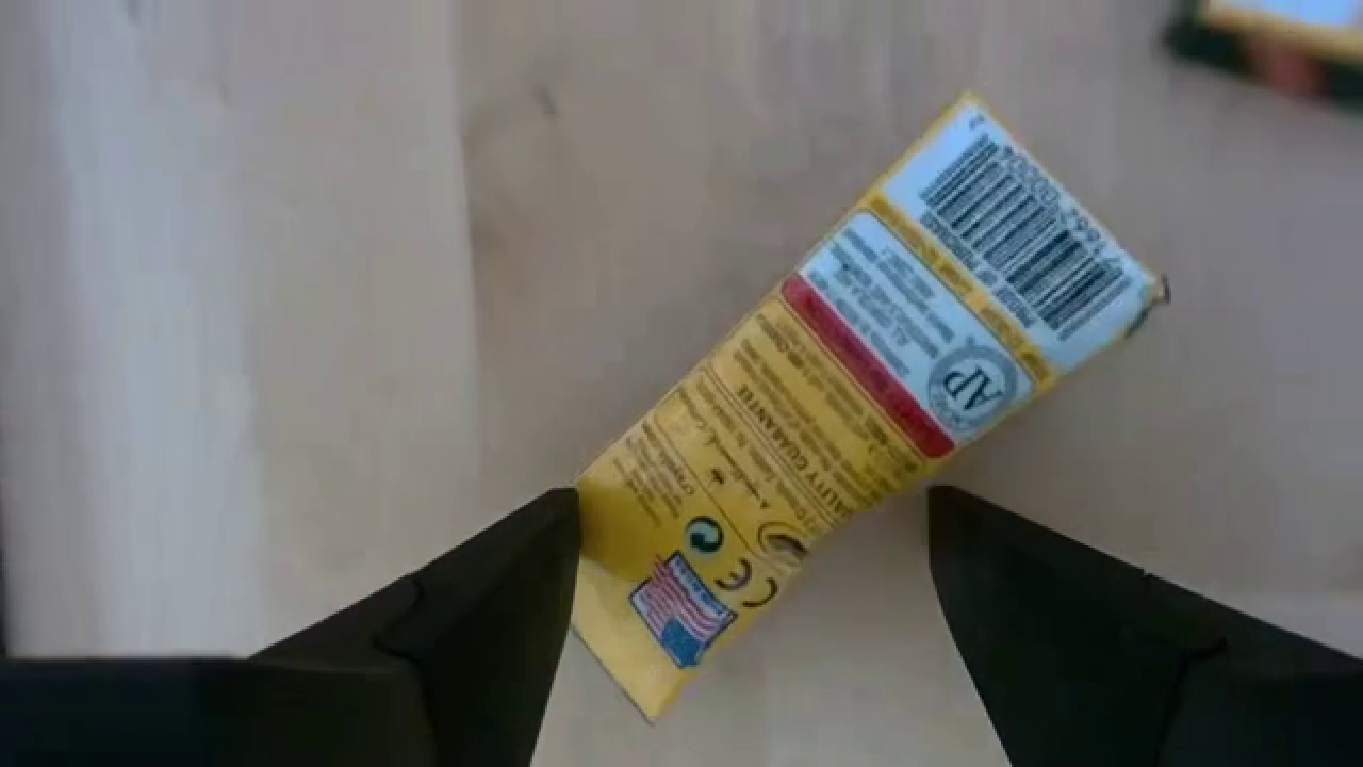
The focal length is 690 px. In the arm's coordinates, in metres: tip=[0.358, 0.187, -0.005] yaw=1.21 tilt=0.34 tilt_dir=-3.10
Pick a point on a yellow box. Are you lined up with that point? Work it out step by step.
Yellow box: pixel (865, 384)
Going straight down, the gripper lands at: (751, 510)
Error right in the picture ~ 0.016 m
Error up in the picture ~ 0.021 m
Picture right, in the arm's axes = (cos(yaw), sin(yaw)) = (cos(1.21), sin(1.21)) = (0.353, 0.936)
Picture up, in the arm's axes = (-sin(yaw), cos(yaw)) = (-0.936, 0.353)
Move = error right * picture right + error up * picture up = 0.016 * (0.353, 0.936) + 0.021 * (-0.936, 0.353) = (-0.014, 0.022) m
Target = tip + move = (0.358, 0.187) + (-0.014, 0.022) = (0.344, 0.209) m
Length of the move = sqrt((-0.014)**2 + 0.022**2) = 0.026 m
Lined up (within 0.02 m)? 0.026 >= 0.02, so no
